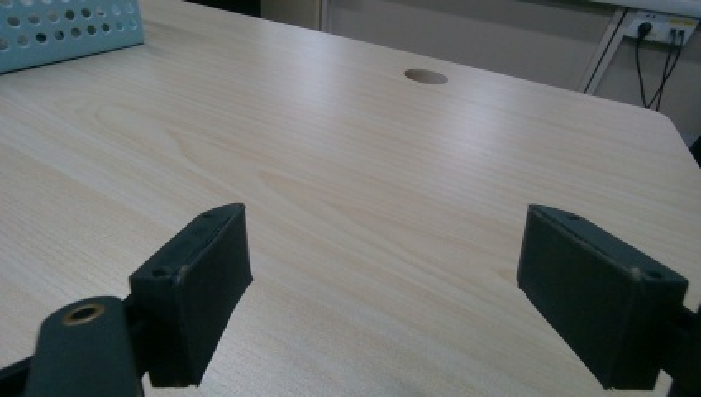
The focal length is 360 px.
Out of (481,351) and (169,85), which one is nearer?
(481,351)

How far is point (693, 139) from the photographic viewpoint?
128.4 centimetres

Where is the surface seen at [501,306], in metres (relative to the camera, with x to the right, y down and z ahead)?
(0.067, 0.048, 0.158)

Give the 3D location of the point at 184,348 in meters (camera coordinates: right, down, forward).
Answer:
(-0.030, 0.027, 0.064)

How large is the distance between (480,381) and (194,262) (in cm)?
11.3

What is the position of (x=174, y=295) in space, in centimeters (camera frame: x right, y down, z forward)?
(-3.0, 1.7, 6.2)

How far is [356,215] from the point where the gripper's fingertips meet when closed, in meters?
0.09

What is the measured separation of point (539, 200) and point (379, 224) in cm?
11.0

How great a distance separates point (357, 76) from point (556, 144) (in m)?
0.20

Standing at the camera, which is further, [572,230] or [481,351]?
[481,351]

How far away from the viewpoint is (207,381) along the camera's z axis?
0.12 metres

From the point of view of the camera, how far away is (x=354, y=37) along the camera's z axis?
171.3 centimetres

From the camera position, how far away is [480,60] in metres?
1.50

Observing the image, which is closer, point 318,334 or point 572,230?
point 572,230

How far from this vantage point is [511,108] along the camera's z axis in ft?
1.16

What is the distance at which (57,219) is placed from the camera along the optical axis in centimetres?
17.5

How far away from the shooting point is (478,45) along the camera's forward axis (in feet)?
4.83

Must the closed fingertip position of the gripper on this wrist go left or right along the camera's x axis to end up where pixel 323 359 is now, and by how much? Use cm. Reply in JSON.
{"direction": "left", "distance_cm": 1.9}

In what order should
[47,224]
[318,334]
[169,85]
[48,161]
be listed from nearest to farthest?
[318,334] → [47,224] → [48,161] → [169,85]

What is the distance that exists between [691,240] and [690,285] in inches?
1.85

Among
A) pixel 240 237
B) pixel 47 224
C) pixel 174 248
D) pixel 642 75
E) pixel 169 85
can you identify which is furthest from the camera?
pixel 642 75

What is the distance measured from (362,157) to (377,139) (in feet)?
0.10

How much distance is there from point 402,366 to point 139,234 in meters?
0.14

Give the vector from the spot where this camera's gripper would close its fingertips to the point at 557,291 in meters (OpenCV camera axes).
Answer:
(0.040, 0.015, -0.029)

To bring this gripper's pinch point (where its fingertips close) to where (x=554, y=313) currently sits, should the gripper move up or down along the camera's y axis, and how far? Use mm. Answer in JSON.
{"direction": "down", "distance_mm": 21}

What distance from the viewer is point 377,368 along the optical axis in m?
0.13

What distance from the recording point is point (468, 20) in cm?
143.9
